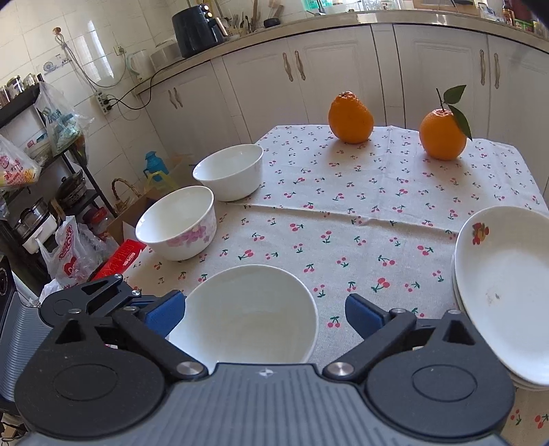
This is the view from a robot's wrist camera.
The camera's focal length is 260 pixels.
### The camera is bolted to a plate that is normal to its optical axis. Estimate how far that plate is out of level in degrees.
About 51 deg

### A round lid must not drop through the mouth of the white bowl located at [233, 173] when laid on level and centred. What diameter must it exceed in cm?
About 10.4 centimeters

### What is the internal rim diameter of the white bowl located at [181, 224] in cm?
About 10.4 centimeters

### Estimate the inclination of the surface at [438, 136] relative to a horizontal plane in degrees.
About 80 deg

